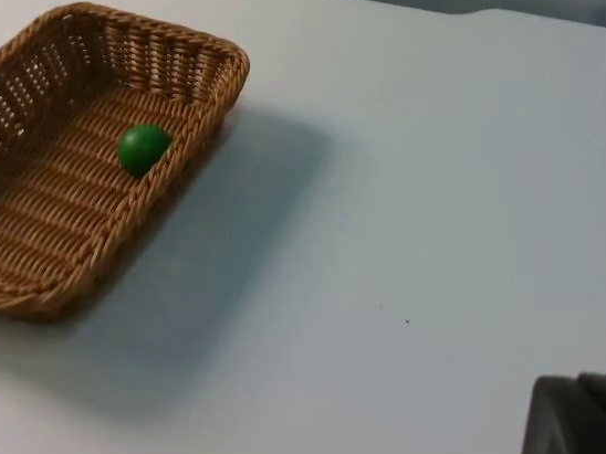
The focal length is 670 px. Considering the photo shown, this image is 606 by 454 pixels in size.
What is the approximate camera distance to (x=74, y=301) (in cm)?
45.5

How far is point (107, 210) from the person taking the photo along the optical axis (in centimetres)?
51.8

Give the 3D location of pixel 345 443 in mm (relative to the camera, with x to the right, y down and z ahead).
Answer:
(25, 129, 400)

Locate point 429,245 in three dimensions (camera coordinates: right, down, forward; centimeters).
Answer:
(9.6, 1.4, 50.7)

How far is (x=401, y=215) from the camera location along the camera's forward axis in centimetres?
52.8

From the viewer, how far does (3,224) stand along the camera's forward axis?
509mm

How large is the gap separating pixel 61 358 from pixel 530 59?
51.8 centimetres

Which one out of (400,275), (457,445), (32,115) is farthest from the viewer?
(32,115)

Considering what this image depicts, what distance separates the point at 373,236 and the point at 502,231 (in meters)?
0.100

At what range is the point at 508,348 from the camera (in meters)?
0.445

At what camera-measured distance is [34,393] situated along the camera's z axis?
42.3 centimetres

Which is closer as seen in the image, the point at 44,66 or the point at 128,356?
the point at 128,356

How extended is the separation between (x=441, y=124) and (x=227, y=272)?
0.249m

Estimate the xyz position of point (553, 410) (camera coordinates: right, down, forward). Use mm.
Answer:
(39, 29, 105)

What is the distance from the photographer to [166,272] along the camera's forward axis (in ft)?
1.602

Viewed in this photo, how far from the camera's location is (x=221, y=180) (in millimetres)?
554

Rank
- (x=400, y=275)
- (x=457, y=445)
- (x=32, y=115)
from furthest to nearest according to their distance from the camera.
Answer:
(x=32, y=115) > (x=400, y=275) > (x=457, y=445)

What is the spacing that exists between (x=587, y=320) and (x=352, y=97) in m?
0.294

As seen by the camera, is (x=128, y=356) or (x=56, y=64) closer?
(x=128, y=356)

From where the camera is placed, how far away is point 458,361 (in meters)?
0.438

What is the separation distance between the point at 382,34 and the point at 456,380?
40.9 centimetres

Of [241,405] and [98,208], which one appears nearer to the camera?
[241,405]

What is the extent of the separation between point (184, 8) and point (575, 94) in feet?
1.347
